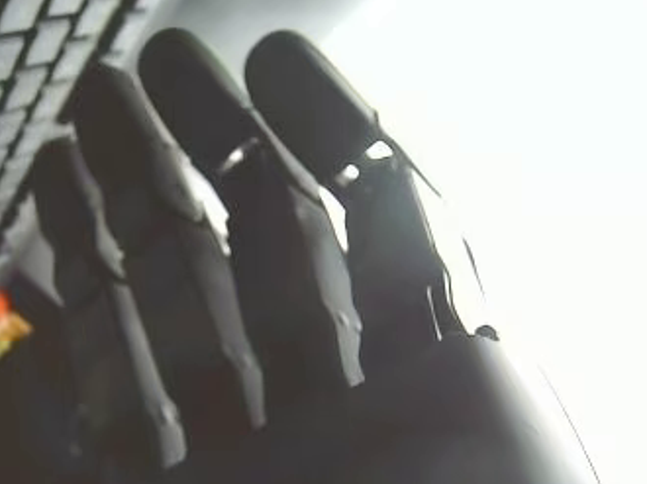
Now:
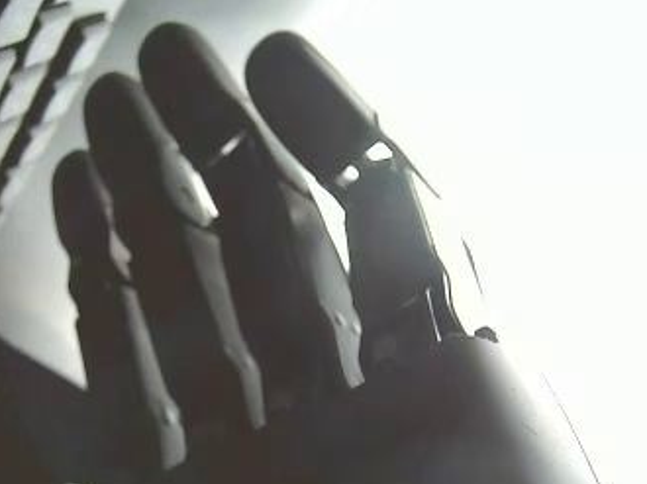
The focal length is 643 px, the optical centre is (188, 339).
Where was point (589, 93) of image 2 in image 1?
[621, 90]
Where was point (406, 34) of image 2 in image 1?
[450, 28]
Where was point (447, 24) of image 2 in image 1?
[488, 20]
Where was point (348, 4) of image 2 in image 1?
out of view
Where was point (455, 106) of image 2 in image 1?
[493, 99]
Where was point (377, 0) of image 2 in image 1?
out of view
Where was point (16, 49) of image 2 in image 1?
out of view
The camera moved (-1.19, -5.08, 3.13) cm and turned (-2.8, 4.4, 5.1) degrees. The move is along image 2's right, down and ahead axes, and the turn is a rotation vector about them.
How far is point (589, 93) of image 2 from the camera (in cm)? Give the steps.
Match in image 1: (621, 90)
Lens distortion: small
With the camera's turn undone = (621, 90) rotated by (2.8, -4.4, -5.1) degrees = (537, 31)
Parallax in y = 31 − 93 = -62 px
Pixels from centre = 31 − 339 = -308 px
Depth = (focal length × move down − pixels from centre × move ahead) / parallax = (643 × (-5.08) − (-308) × 3.13) / (-62) = (-3266.44 − (-964.04)) / (-62) = -2302.4 / (-62) = 37.1 cm
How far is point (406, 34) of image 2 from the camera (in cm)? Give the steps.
Match in image 1: (450, 28)
Lens distortion: small
With the camera's turn undone = (450, 28) rotated by (2.8, -4.4, -5.1) degrees = (370, -23)
Parallax in y = -23 − 34 = -57 px
Pixels from centre = -23 − 339 = -362 px
Depth = (focal length × move down − pixels from centre × move ahead) / parallax = (643 × (-5.08) − (-362) × 3.13) / (-57) = (-3266.44 − (-1133.06)) / (-57) = -2133.38 / (-57) = 37.4 cm
